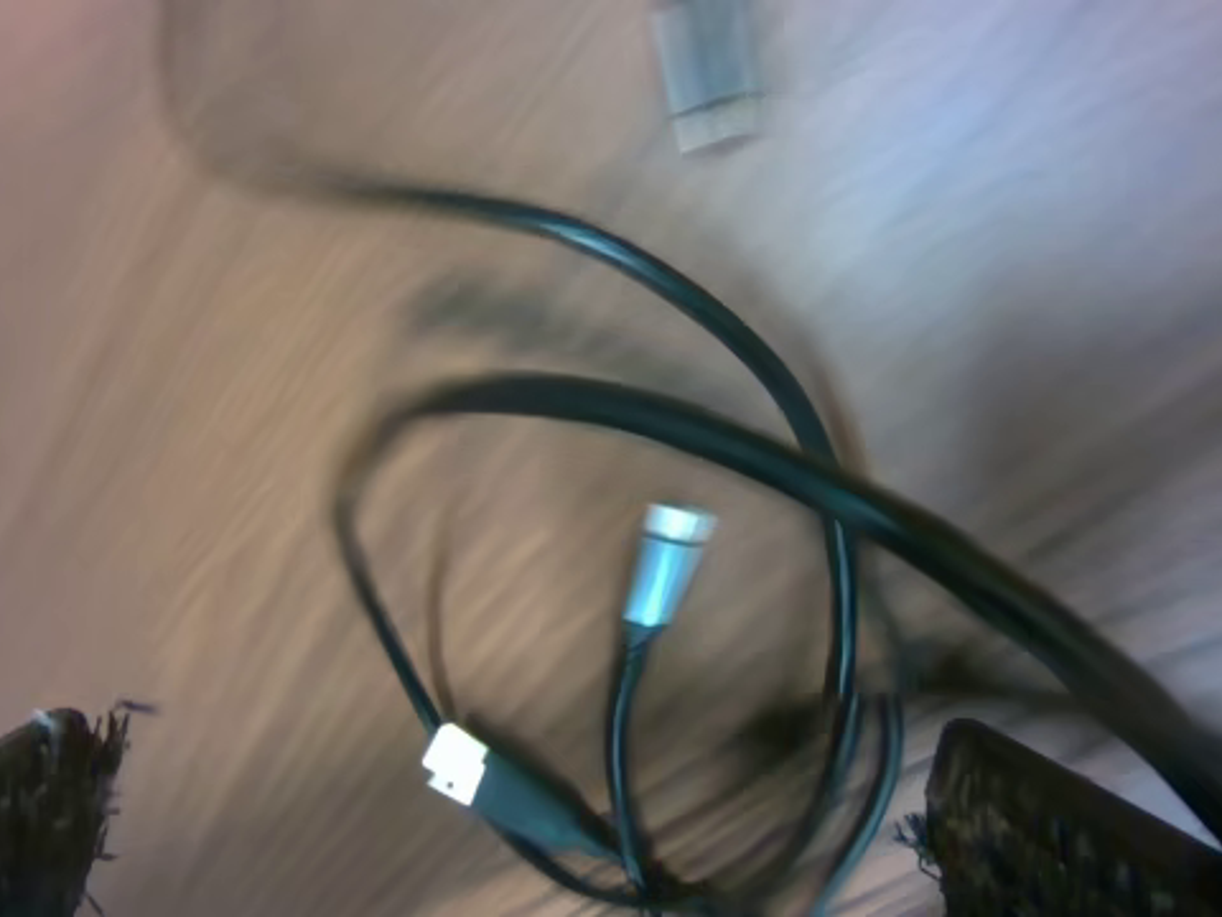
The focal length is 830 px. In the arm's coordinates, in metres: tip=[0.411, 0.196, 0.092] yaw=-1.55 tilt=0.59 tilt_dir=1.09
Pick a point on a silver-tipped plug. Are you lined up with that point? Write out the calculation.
Silver-tipped plug: pixel (678, 526)
Spot straight below the gripper: (765, 553)
Offset right in the image: about -0.020 m
Offset up in the image: about 0.003 m
Image right, in the arm's axes = (cos(yaw), sin(yaw)) = (cos(-1.55), sin(-1.55)) = (0.021, -1.000)
Image up, in the arm's axes = (-sin(yaw), cos(yaw)) = (1.000, 0.021)
Move = offset right * image right + offset up * image up = -0.020 * (0.021, -1.000) + 0.003 * (1.000, 0.021) = (0.003, 0.020) m
Target = tip + move = (0.411, 0.196) + (0.003, 0.020) = (0.414, 0.216) m
Distance to move = sqrt(0.003^2 + 0.020^2) = 0.02022 m
Lined up (within 0.02 m)? 0.02022 >= 0.02, so no
